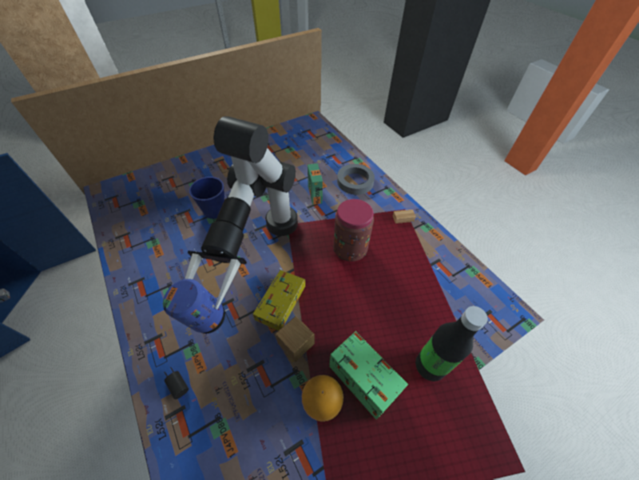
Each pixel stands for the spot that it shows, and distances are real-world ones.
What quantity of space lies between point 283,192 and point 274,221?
10.6 cm

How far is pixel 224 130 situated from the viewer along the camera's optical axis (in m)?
0.52

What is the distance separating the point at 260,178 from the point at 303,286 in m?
0.26

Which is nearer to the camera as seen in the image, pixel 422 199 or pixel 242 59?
pixel 242 59

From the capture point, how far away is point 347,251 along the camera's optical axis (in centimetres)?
75.4

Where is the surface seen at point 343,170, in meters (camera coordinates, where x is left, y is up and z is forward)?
(-0.070, 0.207, 0.960)

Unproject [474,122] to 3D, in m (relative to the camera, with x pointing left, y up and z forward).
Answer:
(-1.180, 0.893, 2.470)

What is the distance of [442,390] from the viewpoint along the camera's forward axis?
612 mm

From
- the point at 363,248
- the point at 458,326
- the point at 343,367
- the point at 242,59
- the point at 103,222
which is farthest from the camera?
the point at 242,59

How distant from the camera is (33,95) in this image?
2.458 ft

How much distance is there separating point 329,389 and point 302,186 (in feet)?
1.90

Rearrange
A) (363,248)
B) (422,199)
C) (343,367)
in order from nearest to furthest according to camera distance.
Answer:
1. (343,367)
2. (363,248)
3. (422,199)

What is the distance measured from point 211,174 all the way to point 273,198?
13.25 inches

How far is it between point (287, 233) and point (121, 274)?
1.317ft

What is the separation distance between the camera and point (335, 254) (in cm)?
79.5

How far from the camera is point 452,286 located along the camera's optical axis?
0.75 metres

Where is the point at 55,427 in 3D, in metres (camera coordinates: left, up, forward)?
(0.995, -0.706, 1.220)

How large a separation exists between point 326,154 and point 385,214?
301mm

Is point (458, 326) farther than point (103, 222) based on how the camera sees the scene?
No

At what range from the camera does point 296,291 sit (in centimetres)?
70.4

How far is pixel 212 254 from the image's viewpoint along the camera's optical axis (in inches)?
24.65

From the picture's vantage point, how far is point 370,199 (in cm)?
92.0
